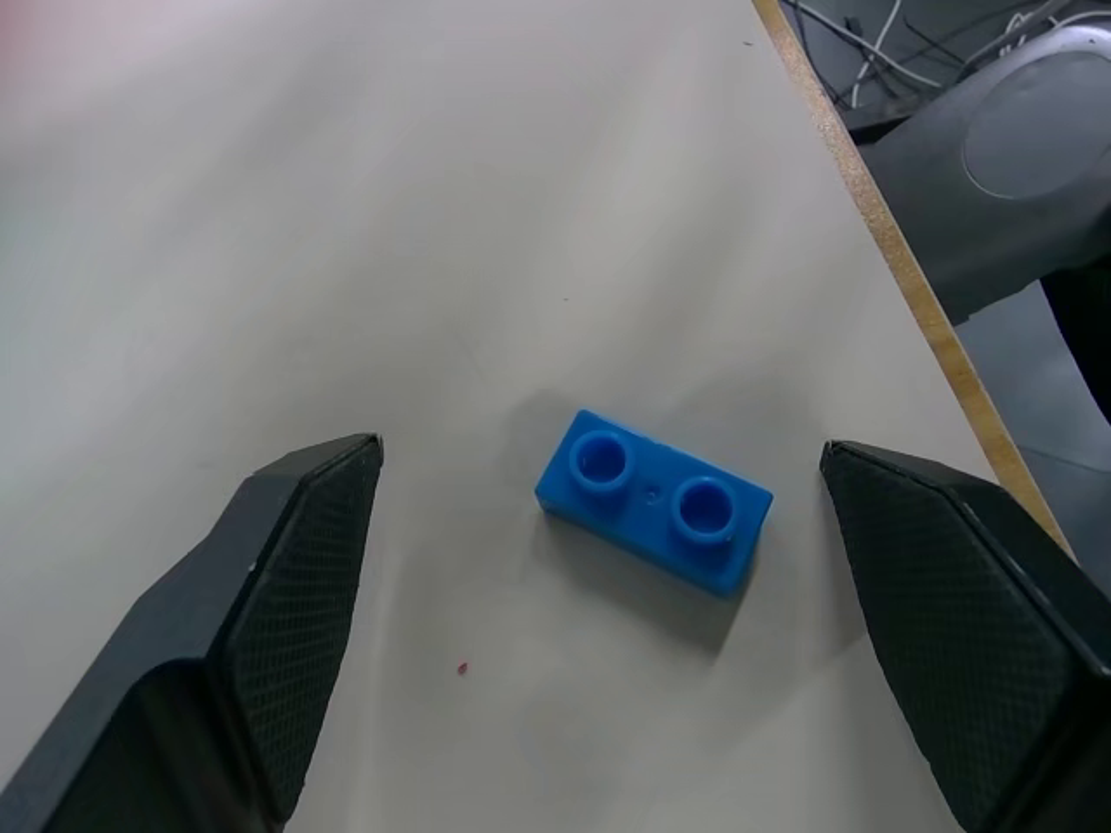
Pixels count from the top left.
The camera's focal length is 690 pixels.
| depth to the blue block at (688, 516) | 9.8 centimetres. |
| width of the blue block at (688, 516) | 1.6 centimetres. |
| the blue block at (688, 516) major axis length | 3.1 centimetres. |
